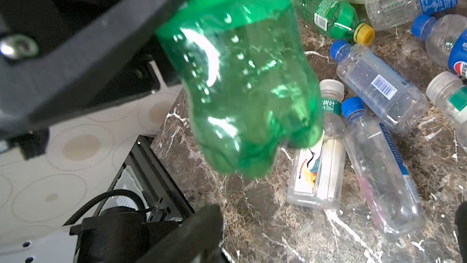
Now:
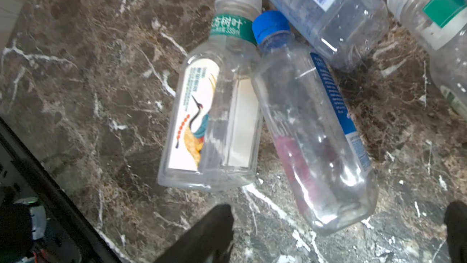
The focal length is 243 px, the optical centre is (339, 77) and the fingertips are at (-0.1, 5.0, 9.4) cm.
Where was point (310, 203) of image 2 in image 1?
[381, 217]
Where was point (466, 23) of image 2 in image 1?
out of view
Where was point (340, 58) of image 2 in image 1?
[398, 127]
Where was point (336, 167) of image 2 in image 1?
[395, 203]
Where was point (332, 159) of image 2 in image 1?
[392, 197]
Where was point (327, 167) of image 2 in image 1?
[389, 203]
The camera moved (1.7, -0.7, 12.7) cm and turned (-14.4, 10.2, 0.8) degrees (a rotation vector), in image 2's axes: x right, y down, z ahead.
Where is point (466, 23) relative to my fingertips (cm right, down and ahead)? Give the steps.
Match in image 1: out of view, so can't triangulate
Depth ≈ 14.9 cm
Right of the camera ≈ 7.8 cm
Down from the camera ≈ -3.1 cm
Offset = (right, down, depth) - fingertips = (7.8, -3.1, 14.9) - (-0.1, 5.0, 9.4) = (7.9, -8.1, 5.5) cm
Between the fingers? no
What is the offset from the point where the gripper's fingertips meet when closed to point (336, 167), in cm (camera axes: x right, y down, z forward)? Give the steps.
Match in image 1: (395, 203)
Lens distortion: small, but non-square pixels can throw off triangulation
Depth ≈ 15.4 cm
Right of the camera ≈ -0.2 cm
Down from the camera ≈ 5.3 cm
Offset = (right, down, depth) - fingertips = (-0.2, 5.3, 15.4) - (-0.1, 5.0, 9.4) = (-0.1, 0.3, 6.0) cm
Between the fingers? no
